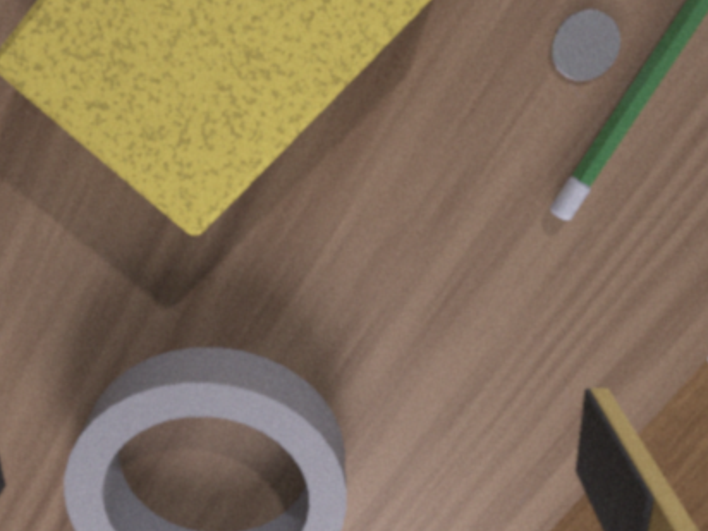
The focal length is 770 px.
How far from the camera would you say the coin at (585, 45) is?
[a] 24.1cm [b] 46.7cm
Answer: [a]
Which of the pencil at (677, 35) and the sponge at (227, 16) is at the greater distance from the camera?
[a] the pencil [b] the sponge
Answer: [a]
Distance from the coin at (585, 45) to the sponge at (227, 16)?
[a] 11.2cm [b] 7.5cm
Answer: [a]
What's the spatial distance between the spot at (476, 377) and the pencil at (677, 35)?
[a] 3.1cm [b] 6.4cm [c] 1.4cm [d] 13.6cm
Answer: [d]
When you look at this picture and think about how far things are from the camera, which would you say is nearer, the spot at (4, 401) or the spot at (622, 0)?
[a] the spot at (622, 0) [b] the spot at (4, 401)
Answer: [a]
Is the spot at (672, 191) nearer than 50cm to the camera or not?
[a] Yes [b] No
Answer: [a]
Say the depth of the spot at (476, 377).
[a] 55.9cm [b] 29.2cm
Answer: [b]
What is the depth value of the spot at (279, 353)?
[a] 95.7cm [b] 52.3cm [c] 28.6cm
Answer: [c]
